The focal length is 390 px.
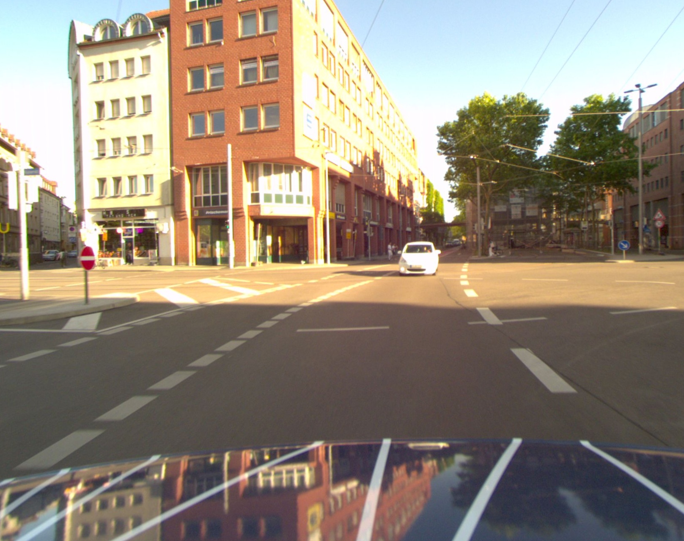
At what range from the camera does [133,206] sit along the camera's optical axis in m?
30.7

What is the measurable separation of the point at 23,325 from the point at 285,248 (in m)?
24.7

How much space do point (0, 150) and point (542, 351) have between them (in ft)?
220

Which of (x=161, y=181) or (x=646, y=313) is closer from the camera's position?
(x=646, y=313)

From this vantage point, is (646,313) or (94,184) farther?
(94,184)

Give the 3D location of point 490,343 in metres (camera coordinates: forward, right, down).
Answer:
(8.32, 3.32, 1.60)

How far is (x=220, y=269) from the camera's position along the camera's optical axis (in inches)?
1111

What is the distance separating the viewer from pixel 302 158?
26.4 meters

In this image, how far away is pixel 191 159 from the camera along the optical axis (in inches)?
1127

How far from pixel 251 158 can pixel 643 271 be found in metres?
28.1

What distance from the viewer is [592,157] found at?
39223mm

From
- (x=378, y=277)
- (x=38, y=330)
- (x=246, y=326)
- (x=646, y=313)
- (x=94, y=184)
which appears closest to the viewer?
(x=246, y=326)

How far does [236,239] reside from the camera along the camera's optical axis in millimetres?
28038

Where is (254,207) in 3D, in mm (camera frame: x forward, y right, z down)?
(27631, -5953, -4473)

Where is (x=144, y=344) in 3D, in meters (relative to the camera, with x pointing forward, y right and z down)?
(7.16, -3.34, 1.24)

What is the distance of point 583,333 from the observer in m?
8.34

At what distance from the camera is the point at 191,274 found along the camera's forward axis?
80.7ft

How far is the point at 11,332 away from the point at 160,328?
2.82 metres

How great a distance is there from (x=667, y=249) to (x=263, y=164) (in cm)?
5649

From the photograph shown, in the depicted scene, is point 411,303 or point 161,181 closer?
point 411,303

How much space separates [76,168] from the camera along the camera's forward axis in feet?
113

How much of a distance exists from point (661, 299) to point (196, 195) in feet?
94.4

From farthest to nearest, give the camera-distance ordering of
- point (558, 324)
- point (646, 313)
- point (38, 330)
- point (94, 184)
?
point (94, 184) > point (646, 313) > point (558, 324) > point (38, 330)
